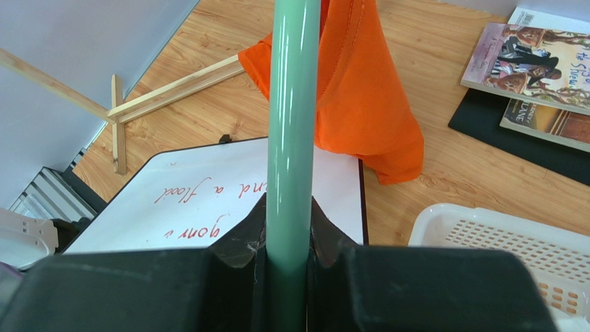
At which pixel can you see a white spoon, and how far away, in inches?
Not found.
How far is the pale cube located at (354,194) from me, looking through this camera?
No pale cube in this image.
In this picture, how far from the camera is the wooden table located at (424,80)?
21.3 inches.
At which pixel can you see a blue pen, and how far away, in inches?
No blue pen in this image.
